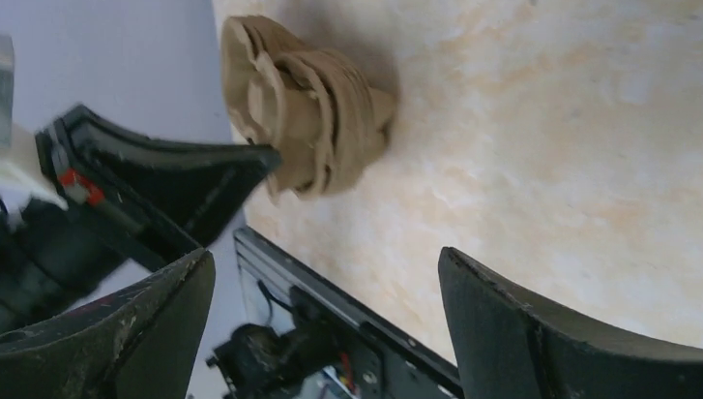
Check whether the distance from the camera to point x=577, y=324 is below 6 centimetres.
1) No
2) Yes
1) No
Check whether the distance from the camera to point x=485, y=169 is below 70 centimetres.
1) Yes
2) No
1) Yes
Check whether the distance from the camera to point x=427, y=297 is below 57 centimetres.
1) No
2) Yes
2) Yes
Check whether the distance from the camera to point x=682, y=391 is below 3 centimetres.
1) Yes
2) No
2) No
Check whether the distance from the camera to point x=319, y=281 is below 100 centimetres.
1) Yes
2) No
1) Yes
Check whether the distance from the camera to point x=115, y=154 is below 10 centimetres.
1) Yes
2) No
2) No
